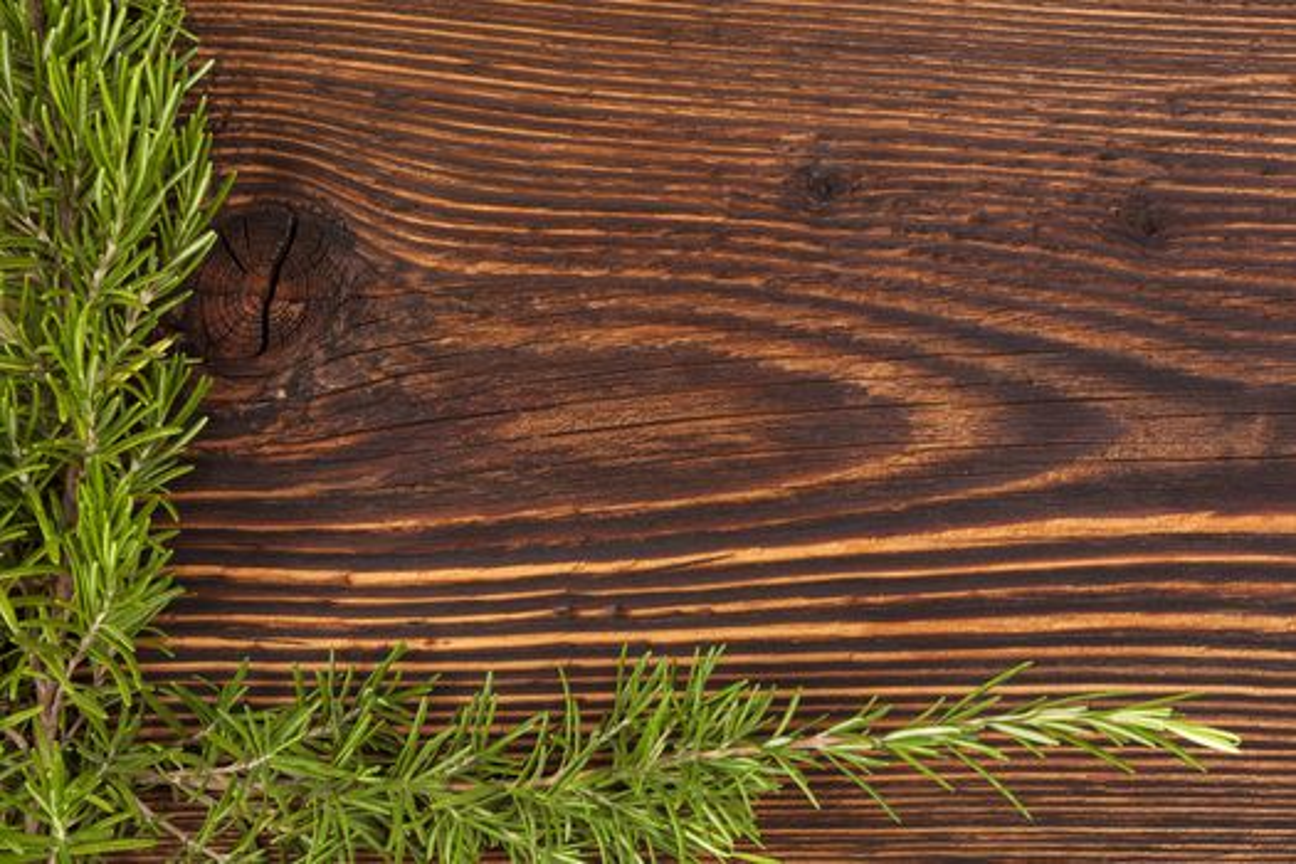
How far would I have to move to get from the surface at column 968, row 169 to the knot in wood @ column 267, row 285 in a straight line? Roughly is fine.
148 millimeters.
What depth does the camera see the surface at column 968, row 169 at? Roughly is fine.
486 millimeters.
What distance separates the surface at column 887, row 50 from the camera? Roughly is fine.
490 millimeters.
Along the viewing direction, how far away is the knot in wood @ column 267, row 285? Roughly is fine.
476 millimeters.
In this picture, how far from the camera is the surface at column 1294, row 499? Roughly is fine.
482 millimeters.
